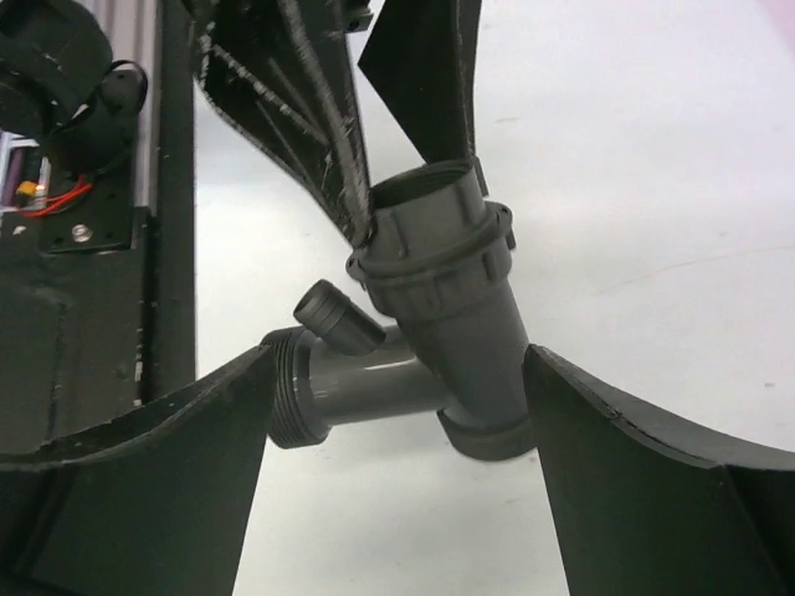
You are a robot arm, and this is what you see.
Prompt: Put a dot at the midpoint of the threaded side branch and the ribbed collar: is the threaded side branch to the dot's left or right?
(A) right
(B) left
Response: (B) left

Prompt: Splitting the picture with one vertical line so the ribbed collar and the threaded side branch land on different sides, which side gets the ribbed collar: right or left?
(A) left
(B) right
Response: (B) right

